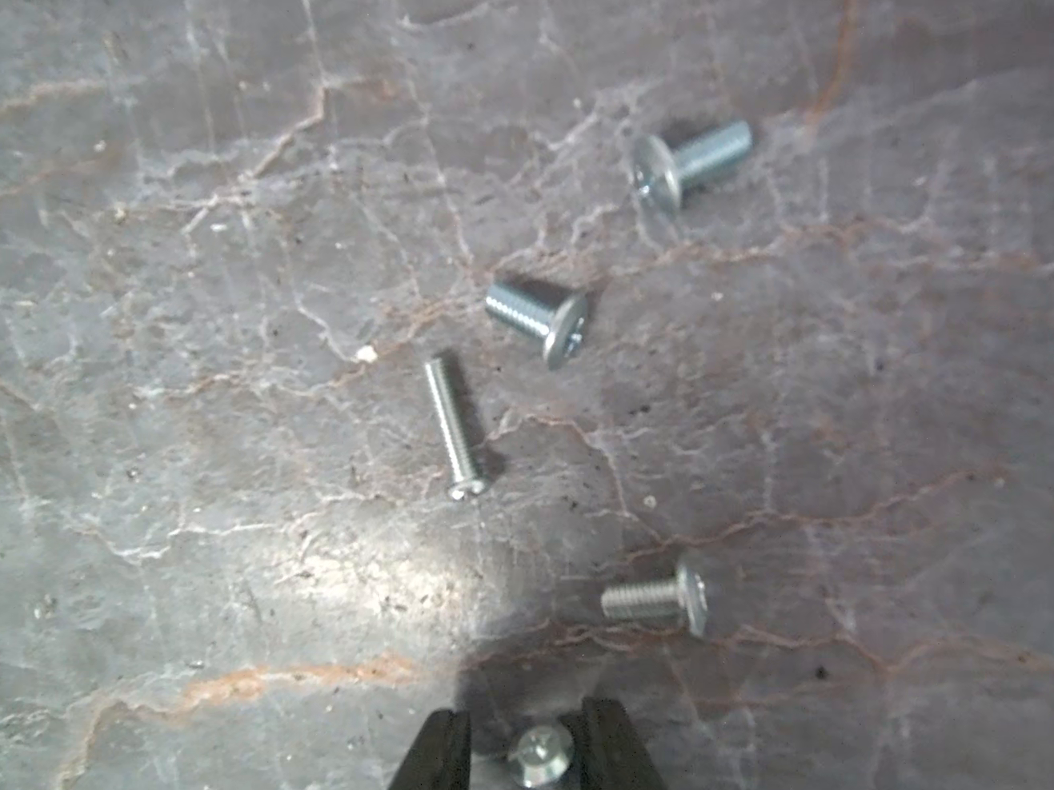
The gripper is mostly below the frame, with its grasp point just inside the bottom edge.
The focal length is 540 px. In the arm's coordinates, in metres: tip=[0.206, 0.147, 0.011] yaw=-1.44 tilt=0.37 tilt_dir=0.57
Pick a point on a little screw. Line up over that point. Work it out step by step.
Little screw: at (470, 484)
Going straight down, the gripper lands at: (533, 731)
Error right in the image ≈ -0.010 m
Error up in the image ≈ 0.045 m
Image right, in the arm's axes = (cos(yaw), sin(yaw)) = (cos(-1.44), sin(-1.44)) = (0.130, -0.991)
Image up, in the arm's axes = (-sin(yaw), cos(yaw)) = (0.991, 0.130)
Move = error right * image right + error up * image up = -0.010 * (0.130, -0.991) + 0.045 * (0.991, 0.130) = (0.043, 0.016) m
Target = tip + move = (0.206, 0.147) + (0.043, 0.016) = (0.249, 0.163) m
Length of the move = sqrt(0.043^2 + 0.016^2) = 0.046 m
Already lined up (within 0.02 m)? 0.046 >= 0.02, so no
